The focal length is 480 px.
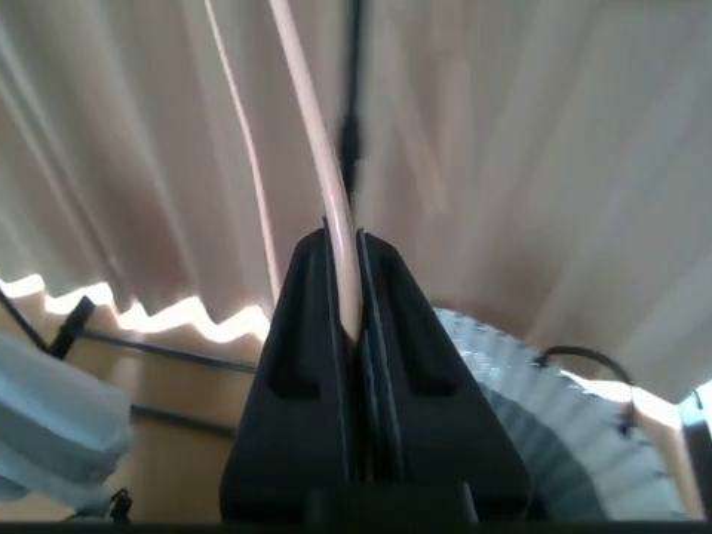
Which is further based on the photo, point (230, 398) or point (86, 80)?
point (230, 398)

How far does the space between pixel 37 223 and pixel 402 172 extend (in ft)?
2.484

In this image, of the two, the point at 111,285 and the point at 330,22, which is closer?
the point at 330,22

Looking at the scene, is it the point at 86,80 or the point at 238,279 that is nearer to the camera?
the point at 86,80

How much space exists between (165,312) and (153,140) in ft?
1.810

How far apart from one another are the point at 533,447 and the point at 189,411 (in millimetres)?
733

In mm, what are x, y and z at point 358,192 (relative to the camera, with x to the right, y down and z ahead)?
(2, -141, 916)

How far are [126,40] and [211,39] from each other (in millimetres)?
125

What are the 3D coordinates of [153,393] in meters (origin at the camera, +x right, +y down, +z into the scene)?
(-0.486, 0.304, 1.109)

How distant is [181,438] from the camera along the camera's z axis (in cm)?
105.6

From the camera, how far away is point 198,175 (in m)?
0.871

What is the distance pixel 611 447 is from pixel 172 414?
87.2 centimetres

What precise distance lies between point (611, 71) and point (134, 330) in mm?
1140

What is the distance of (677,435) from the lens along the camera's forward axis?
1150 millimetres

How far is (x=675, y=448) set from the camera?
1137 mm

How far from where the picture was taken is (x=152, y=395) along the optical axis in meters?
1.107

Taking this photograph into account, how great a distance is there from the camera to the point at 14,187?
861mm

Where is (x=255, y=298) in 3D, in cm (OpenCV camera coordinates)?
(-25.7, 8.1, 121.0)

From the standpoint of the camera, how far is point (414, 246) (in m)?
1.034

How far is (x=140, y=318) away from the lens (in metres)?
1.215

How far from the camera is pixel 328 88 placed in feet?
2.418
